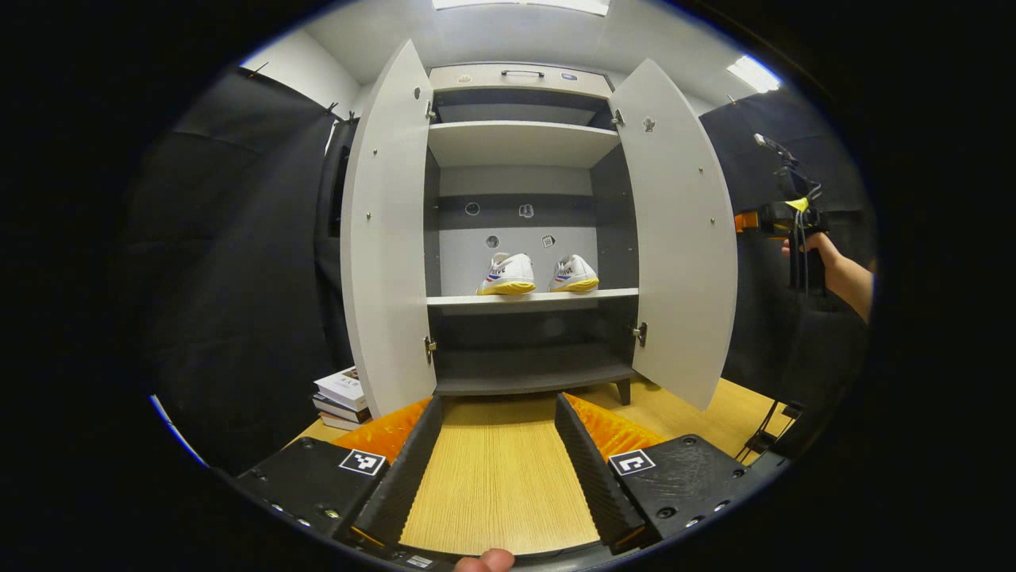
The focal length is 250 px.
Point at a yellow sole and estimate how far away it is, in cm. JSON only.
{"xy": [513, 287], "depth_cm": 49.6}
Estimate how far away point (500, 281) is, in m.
0.513
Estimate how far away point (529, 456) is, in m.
0.400
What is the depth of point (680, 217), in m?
0.348
